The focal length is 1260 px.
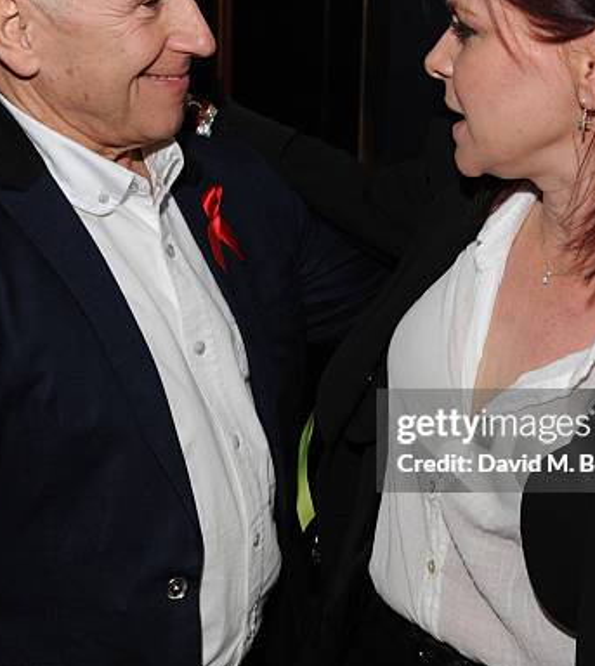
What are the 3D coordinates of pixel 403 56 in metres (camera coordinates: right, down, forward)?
(0.34, -0.88, 3.98)

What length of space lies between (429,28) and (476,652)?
2651mm

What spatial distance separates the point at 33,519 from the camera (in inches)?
59.7

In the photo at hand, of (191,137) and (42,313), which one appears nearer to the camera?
(42,313)

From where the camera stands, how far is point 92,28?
1.45m

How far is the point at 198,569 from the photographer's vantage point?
5.12 ft

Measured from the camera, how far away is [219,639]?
1655 mm

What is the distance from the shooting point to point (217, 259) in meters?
1.75

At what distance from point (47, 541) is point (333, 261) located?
70cm

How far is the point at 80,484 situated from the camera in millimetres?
1506

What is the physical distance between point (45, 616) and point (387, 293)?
64cm

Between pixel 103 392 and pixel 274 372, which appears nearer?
pixel 103 392

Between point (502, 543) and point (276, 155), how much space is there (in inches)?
29.2

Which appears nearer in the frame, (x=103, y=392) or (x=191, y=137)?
(x=103, y=392)

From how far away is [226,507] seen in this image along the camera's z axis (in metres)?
1.60

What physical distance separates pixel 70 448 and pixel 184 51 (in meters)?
0.50

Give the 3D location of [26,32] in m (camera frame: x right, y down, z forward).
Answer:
(-0.32, -0.35, 1.47)

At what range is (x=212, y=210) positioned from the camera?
178cm

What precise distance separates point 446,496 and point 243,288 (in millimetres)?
411

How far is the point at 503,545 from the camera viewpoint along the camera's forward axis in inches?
62.3

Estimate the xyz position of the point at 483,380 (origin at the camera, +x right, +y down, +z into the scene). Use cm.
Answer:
(24, 6, 164)
